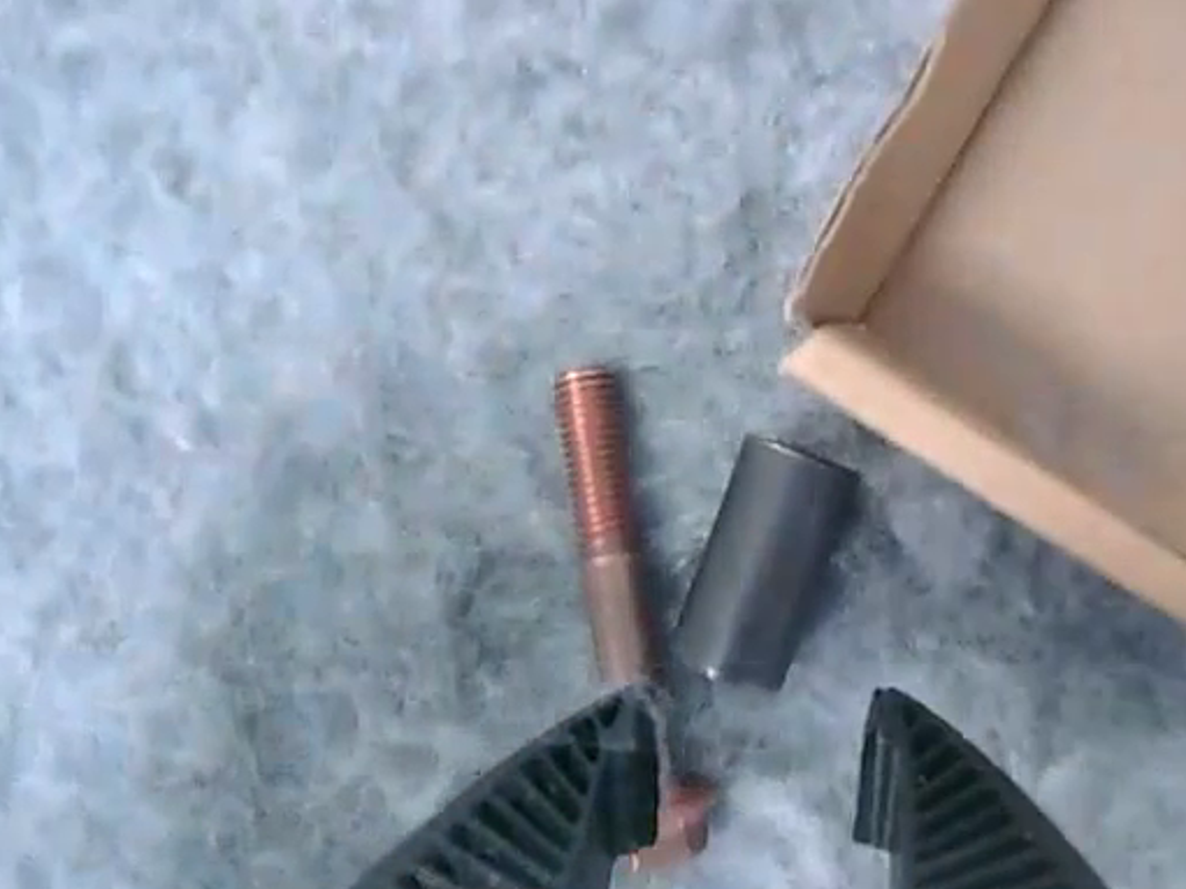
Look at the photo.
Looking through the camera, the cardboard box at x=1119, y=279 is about 0.156 metres away.
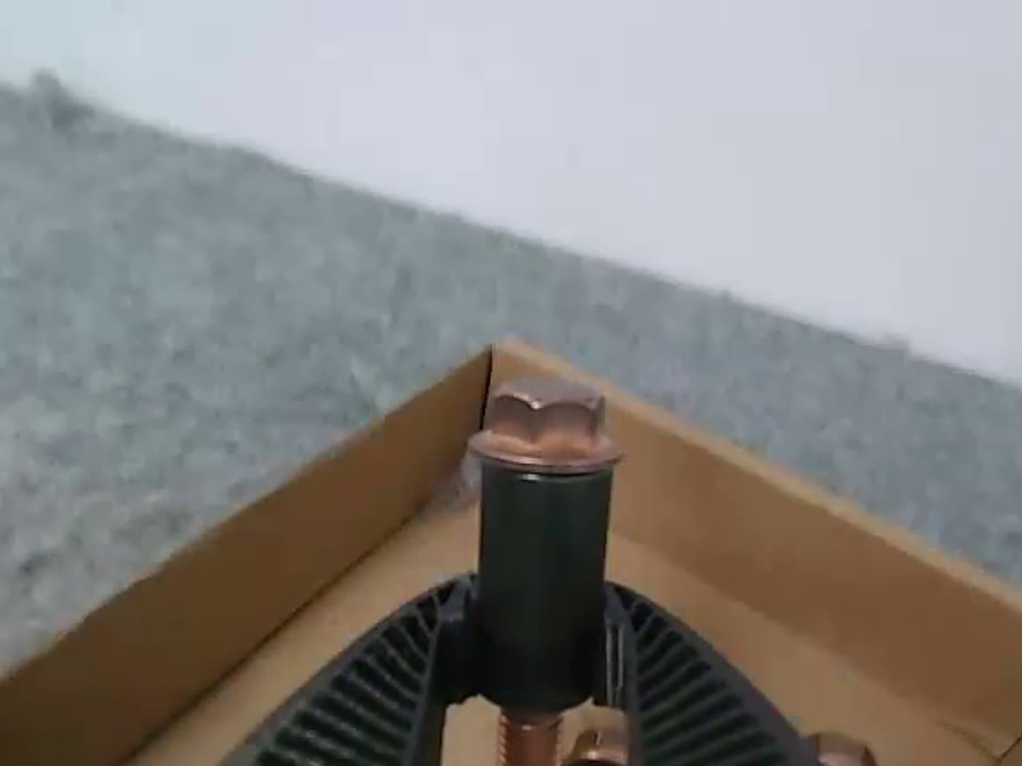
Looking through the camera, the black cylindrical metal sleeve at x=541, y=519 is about 0.109 metres away.
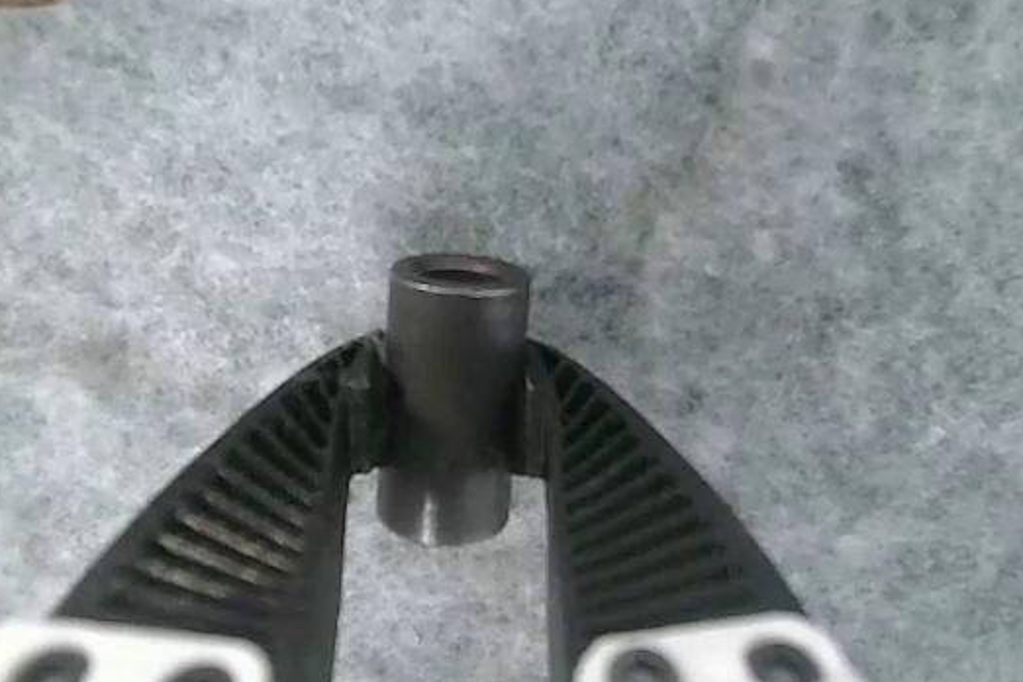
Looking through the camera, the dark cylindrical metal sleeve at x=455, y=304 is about 0.111 metres away.
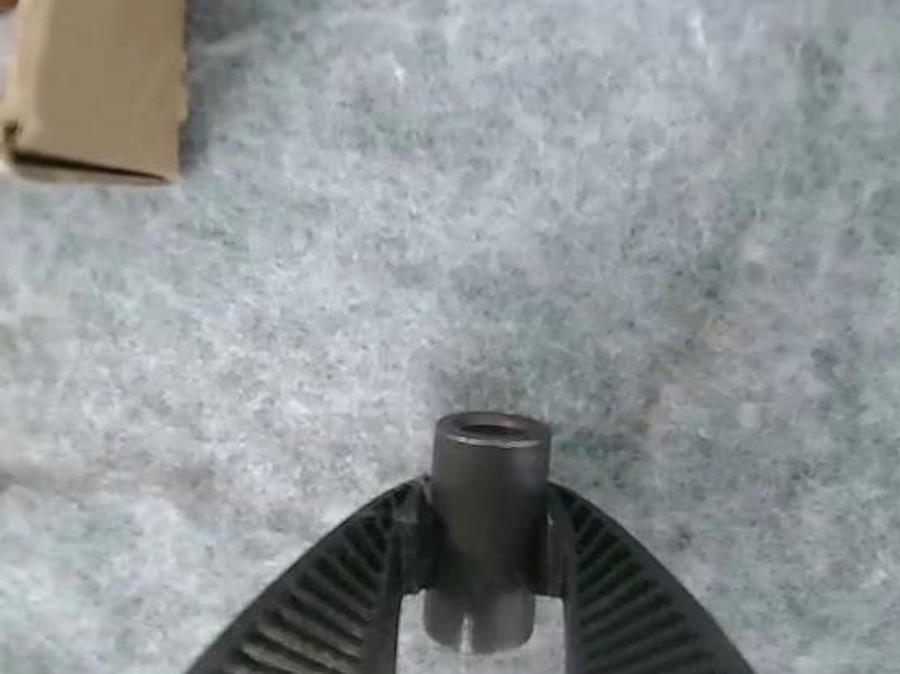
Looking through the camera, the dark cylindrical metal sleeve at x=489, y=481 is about 0.112 metres away.
